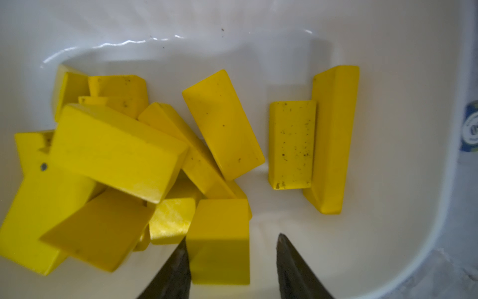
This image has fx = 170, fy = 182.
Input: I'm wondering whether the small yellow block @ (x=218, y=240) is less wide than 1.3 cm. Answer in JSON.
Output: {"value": false}
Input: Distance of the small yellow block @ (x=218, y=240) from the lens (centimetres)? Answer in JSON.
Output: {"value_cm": 8}
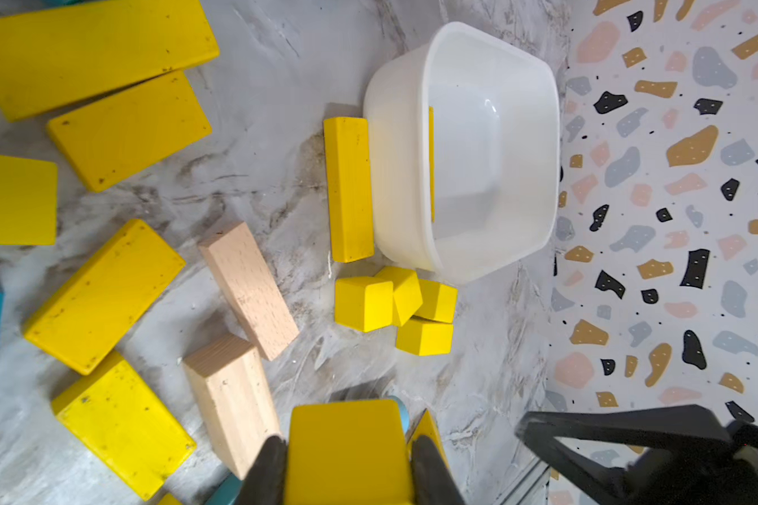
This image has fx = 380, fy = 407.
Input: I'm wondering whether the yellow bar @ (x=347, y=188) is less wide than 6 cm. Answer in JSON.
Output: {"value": true}
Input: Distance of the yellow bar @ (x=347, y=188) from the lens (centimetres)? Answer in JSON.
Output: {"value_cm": 25}
